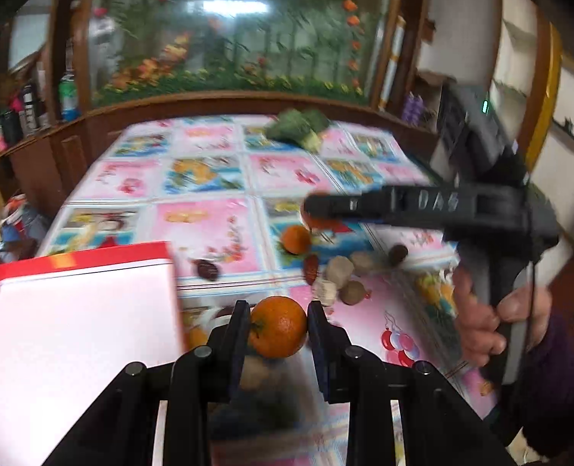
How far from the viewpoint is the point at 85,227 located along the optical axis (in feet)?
0.72

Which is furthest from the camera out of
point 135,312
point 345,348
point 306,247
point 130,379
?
point 306,247

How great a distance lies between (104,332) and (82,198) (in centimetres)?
23.8

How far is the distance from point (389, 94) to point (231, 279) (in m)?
1.77

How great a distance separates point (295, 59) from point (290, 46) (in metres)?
0.09

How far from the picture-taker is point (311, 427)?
124 millimetres

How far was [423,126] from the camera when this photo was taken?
136.6 centimetres

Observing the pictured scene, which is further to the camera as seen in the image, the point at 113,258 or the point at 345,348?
the point at 113,258

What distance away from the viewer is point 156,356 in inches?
5.48

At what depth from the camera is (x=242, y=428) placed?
0.386 feet

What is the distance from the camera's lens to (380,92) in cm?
127.0

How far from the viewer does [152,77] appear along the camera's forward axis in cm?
89.7

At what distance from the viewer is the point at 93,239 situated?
0.697 feet

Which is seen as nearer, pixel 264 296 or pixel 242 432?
pixel 242 432

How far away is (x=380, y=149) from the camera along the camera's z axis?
0.58m

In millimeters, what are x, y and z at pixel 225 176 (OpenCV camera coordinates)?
(-95, -89, 352)

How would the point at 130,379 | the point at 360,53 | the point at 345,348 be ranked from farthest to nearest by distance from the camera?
the point at 360,53 > the point at 345,348 > the point at 130,379

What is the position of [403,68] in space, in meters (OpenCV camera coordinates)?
(0.820, -1.158, 1.201)

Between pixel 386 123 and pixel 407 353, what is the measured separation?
1.54m

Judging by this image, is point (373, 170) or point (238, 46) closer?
point (373, 170)

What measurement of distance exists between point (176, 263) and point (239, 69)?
1.28 metres

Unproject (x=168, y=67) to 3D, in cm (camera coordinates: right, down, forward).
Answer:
(-61.1, -89.1, 90.1)

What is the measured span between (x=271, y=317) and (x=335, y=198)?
0.324ft
